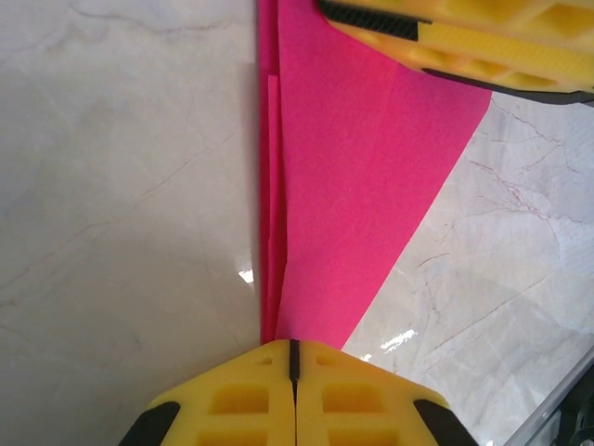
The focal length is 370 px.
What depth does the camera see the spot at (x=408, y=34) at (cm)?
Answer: That's 7.6 cm.
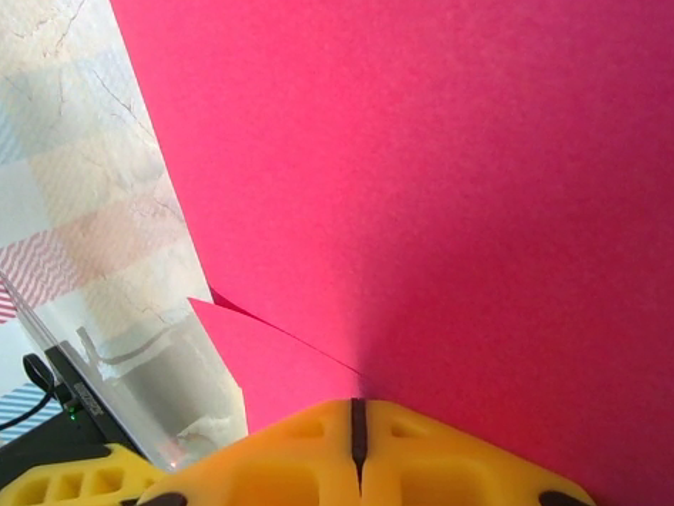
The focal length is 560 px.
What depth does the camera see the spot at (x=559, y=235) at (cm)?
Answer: That's 5.2 cm.
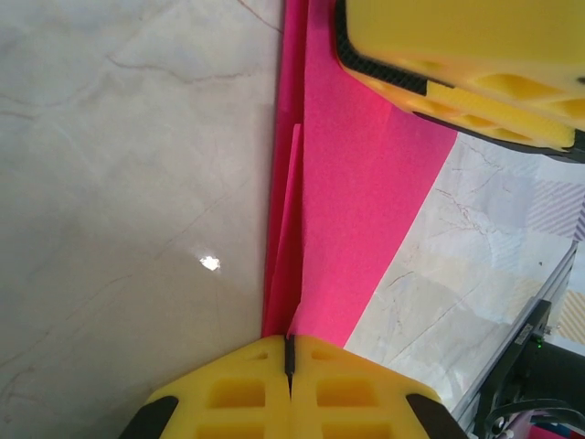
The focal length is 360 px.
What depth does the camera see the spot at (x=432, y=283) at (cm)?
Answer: That's 16.3 cm.
